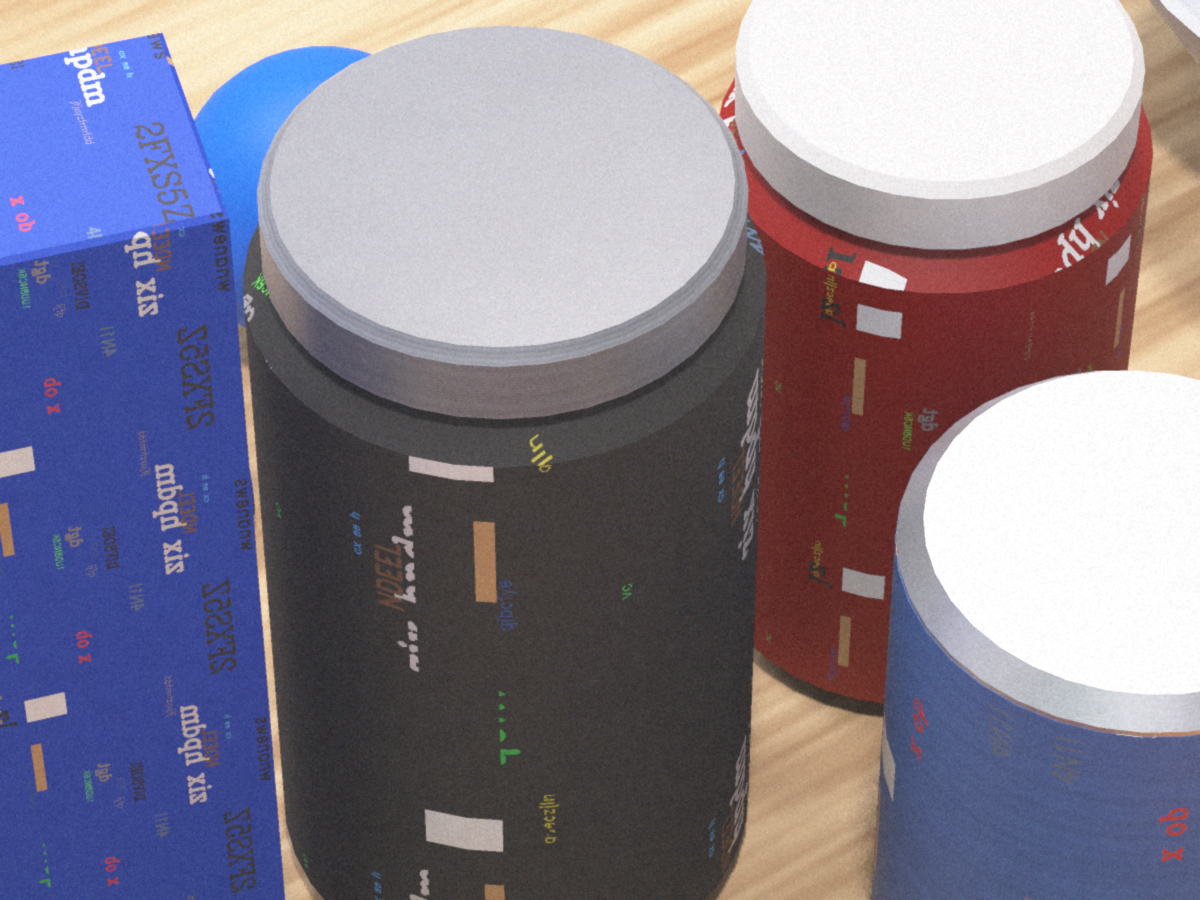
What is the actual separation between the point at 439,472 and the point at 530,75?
67 mm

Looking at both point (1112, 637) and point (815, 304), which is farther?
point (815, 304)

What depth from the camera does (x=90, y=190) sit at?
2.063ft

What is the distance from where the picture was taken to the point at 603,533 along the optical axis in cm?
69.9

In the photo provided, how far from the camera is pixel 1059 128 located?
2.423 ft

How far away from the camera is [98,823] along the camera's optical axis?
2.324 feet

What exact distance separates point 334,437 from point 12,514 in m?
0.058

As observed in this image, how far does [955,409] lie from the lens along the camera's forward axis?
76.1 centimetres

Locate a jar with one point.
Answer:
[919,265]

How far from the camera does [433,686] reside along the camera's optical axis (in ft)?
2.373

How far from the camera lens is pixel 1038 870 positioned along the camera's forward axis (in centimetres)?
71.1

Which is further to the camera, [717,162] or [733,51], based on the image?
[733,51]

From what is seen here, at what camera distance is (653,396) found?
689 millimetres

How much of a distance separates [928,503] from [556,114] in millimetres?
82

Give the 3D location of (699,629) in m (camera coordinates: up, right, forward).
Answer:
(-0.028, 0.016, 0.732)

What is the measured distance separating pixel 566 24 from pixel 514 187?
0.256m

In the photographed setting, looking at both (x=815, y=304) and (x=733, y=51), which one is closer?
(x=815, y=304)

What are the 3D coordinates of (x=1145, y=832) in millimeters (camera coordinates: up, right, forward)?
(-57, 82, 699)
